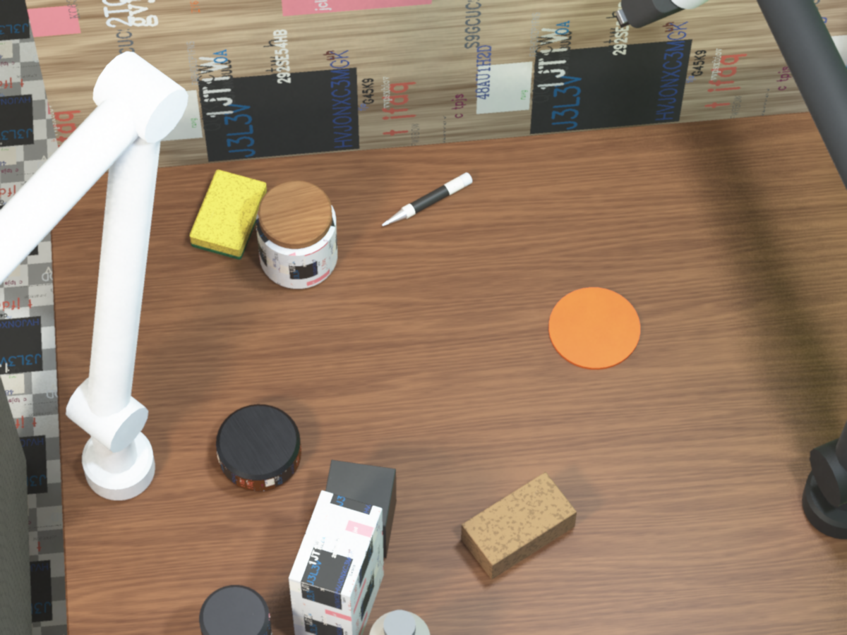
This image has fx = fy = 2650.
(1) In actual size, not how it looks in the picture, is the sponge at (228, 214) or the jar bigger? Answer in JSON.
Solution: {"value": "jar"}
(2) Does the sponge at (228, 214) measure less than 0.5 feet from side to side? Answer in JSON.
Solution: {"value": true}
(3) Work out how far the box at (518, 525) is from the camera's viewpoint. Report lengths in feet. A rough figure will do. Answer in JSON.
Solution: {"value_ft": 9}
